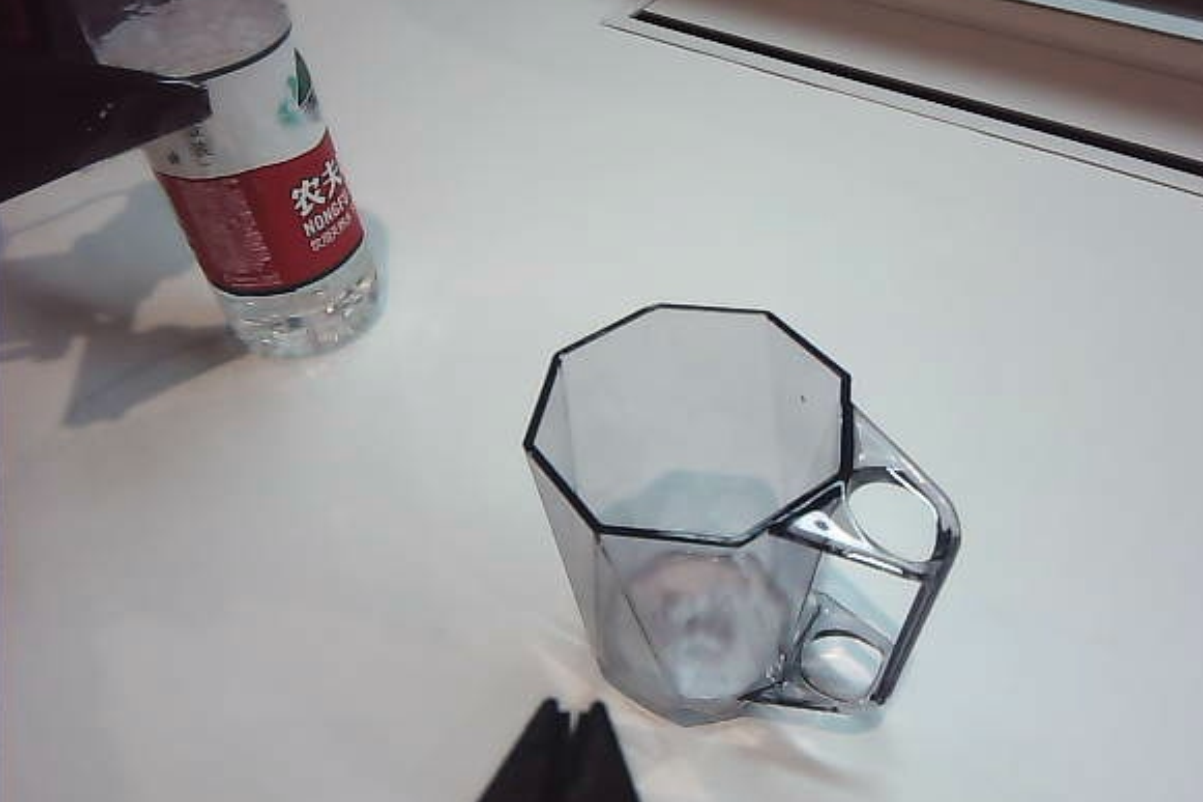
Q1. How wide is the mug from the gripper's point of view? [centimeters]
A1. 8.8

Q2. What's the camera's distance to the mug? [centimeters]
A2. 29.5

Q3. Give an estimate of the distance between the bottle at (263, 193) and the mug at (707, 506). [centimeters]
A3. 19.6

